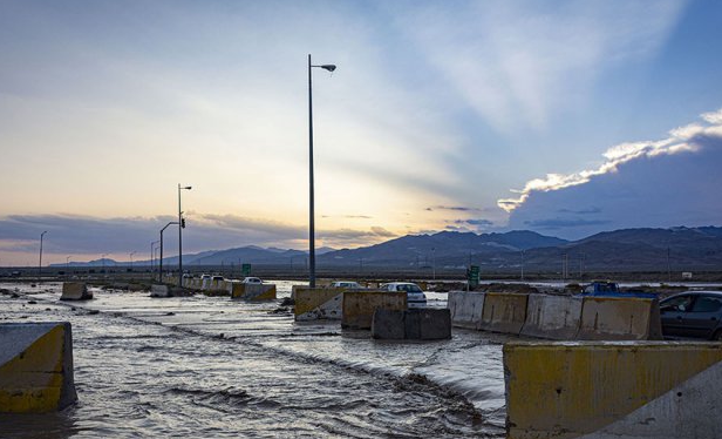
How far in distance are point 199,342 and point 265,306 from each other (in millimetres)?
16945

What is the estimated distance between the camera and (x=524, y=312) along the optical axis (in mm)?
18710

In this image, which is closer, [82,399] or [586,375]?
[586,375]

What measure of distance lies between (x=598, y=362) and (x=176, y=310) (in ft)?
92.2

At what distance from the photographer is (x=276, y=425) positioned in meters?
8.11

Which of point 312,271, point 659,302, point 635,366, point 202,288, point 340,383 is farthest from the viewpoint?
point 202,288

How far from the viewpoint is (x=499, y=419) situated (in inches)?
333

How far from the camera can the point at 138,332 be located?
20.3 m

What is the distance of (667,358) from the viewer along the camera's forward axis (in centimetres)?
646

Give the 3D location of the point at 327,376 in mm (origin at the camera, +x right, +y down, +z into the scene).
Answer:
(-580, 2718, 11712)

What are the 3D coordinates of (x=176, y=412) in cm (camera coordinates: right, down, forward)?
(-242, 253, 882)

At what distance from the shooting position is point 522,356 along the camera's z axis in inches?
265

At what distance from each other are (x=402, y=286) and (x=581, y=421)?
84.9ft

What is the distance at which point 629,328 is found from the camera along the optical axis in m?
15.0

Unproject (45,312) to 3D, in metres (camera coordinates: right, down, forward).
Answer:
(-13.93, 4.12, 29.80)

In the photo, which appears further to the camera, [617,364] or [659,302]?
[659,302]

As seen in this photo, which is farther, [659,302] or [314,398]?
[659,302]

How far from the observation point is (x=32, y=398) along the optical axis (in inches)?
339

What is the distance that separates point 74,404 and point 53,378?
0.62 metres

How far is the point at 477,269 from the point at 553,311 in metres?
13.2

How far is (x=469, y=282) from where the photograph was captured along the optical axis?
30692 millimetres

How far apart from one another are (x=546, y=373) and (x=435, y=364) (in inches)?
256

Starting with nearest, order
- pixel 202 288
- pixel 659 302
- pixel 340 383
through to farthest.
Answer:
1. pixel 340 383
2. pixel 659 302
3. pixel 202 288
